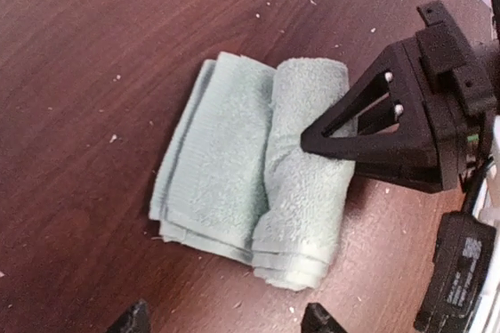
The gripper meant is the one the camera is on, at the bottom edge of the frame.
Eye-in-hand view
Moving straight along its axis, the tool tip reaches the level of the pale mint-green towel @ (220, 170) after 0.10 meters.
